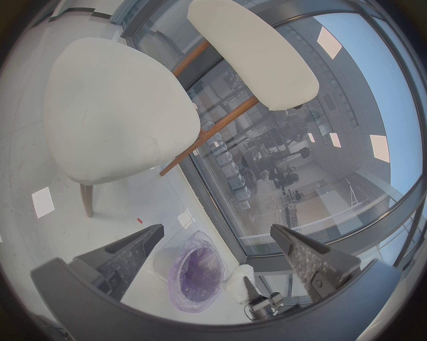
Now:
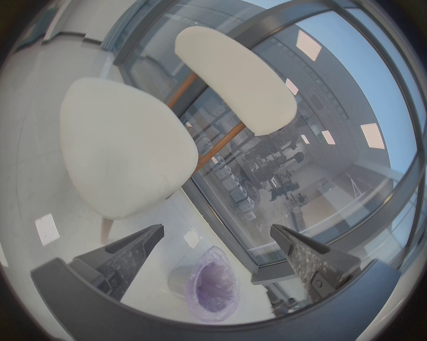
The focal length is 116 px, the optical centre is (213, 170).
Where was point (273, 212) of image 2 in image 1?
[268, 205]
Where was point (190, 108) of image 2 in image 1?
[196, 85]
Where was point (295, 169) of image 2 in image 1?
[296, 166]
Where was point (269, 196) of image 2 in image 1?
[267, 188]
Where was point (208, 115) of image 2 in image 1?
[214, 96]
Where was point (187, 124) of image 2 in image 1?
[192, 102]
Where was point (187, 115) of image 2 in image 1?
[192, 93]
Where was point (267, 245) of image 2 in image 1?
[258, 236]
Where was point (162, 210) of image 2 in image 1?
[156, 188]
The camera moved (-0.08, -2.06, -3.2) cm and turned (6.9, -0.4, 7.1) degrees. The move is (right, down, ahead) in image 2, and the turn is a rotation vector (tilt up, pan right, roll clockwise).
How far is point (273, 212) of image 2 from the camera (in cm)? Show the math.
In image 1: (268, 205)
Lens distortion: too large to triangulate
Depth ~ 69.2 cm
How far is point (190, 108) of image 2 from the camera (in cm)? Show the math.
In image 1: (196, 85)
Lens distortion: too large to triangulate
Depth ~ 73.6 cm
